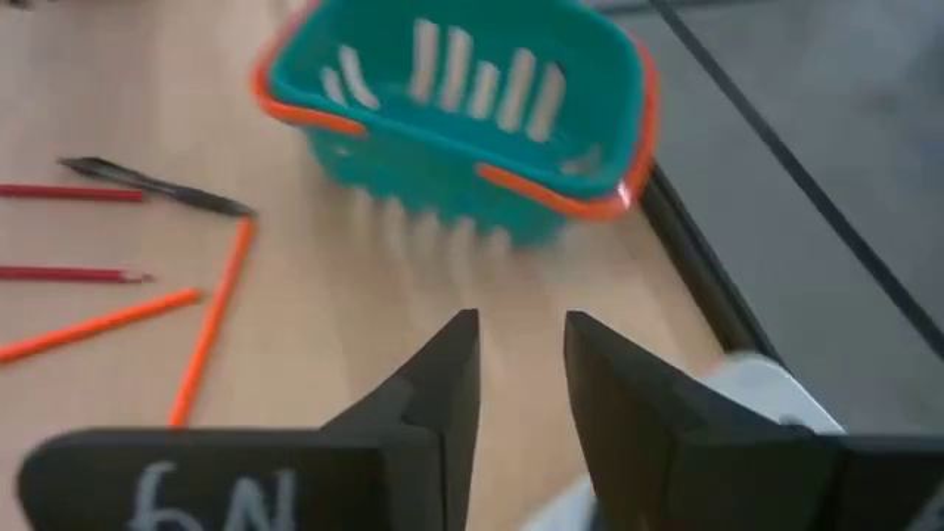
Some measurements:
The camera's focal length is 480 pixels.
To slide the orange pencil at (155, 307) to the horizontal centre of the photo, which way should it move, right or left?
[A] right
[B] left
[A]

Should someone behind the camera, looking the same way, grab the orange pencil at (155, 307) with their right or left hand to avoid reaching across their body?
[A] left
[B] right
[A]

